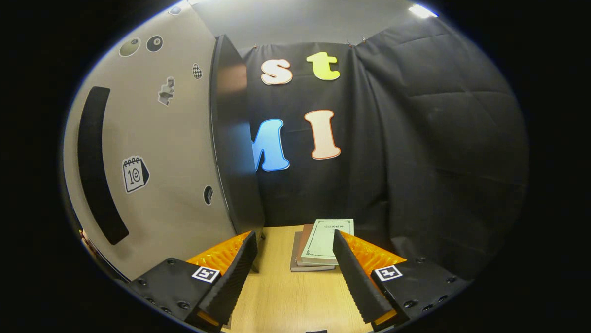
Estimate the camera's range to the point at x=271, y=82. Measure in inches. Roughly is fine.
The camera is 30 inches from the point at x=271, y=82.

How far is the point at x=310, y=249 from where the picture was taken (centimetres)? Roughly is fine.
Maybe 45 centimetres.

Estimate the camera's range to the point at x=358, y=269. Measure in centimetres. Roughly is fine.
It's 7 centimetres away.

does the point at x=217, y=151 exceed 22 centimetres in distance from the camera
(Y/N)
Y

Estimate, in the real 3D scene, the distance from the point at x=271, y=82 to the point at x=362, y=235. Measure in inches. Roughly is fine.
Close to 45 inches.

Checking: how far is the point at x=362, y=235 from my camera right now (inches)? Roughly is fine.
Its depth is about 30 inches.

